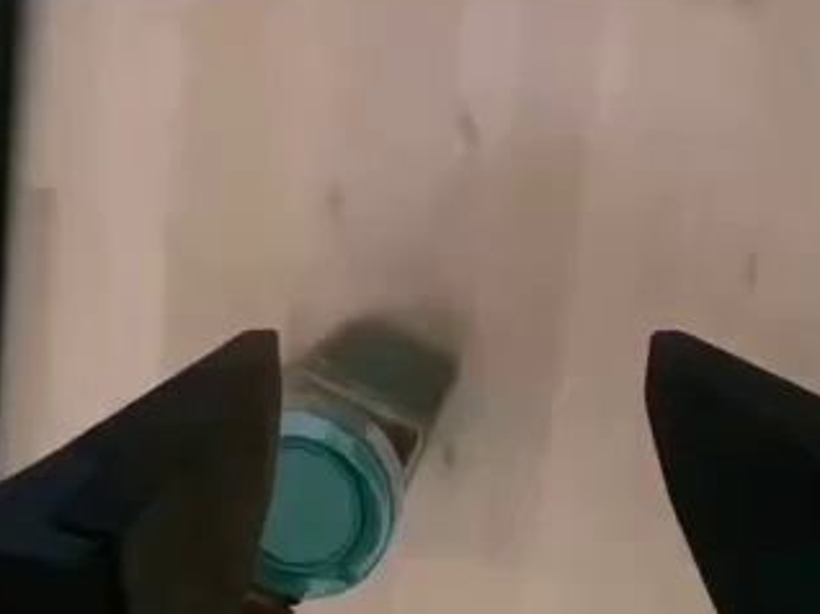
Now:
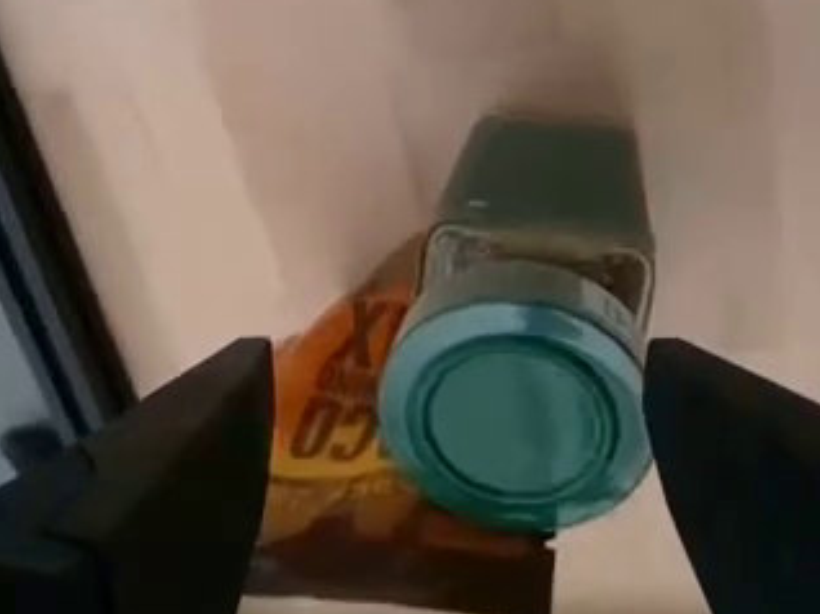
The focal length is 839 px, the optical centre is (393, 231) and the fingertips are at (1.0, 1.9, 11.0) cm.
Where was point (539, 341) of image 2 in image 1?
[339, 456]
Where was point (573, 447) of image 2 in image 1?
[331, 536]
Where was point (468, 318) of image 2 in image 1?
[304, 421]
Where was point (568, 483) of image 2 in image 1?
[321, 562]
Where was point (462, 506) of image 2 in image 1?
[257, 564]
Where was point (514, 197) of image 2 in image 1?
[354, 366]
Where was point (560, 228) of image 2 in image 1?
[378, 398]
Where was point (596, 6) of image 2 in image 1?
[458, 267]
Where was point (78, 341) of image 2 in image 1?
out of view
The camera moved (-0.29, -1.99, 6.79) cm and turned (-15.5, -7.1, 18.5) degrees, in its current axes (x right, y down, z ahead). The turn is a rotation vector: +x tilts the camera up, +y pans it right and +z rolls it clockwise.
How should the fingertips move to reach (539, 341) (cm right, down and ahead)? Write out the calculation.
In image 1: (339, 456)
Lens distortion: small
Corrected for the turn = (339, 456) rotated by (15.5, 7.1, -18.5) degrees = (478, 217)
Disparity in y = 217 - 341 = -124 px
Pixels from centre = 217 - 231 = -14 px
Depth = (focal length * move down - pixels from centre * move ahead) / disparity = (839 * (-1.99) - (-14) * 6.79) / (-124) = (-1669.61 - (-95.06)) / (-124) = -1574.55 / (-124) = 12.7 cm
Right of the camera = (x - centre x) * depth / focal length = (539 - 393) * 12.7 / 839 = 2.2 cm
Down from the camera = (y - centre y) * depth / focal length = (341 - 231) * 12.7 / 839 = 1.7 cm
From the fingertips = (right, down, depth) - fingertips = (2.2, 1.7, 12.7) - (1.0, 1.9, 11.0) = (1.2, -0.2, 1.7) cm
Between the fingers? no
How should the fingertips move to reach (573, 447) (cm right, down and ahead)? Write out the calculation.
In image 1: (331, 536)
Lens distortion: small
Corrected for the turn = (331, 536) rotated by (15.5, 7.1, -18.5) degrees = (494, 288)
Disparity in y = 288 - 447 = -159 px
Pixels from centre = 288 - 231 = 57 px
Depth = (focal length * move down - pixels from centre * move ahead) / disparity = (839 * (-1.99) - 57 * 6.79) / (-159) = (-1669.61 - 387.03) / (-159) = -2056.64 / (-159) = 12.9 cm
Right of the camera = (x - centre x) * depth / focal length = (573 - 393) * 12.9 / 839 = 2.8 cm
Down from the camera = (y - centre y) * depth / focal length = (447 - 231) * 12.9 / 839 = 3.3 cm
From the fingertips = (right, down, depth) - fingertips = (2.8, 3.3, 12.9) - (1.0, 1.9, 11.0) = (1.8, 1.4, 1.9) cm
Between the fingers? no
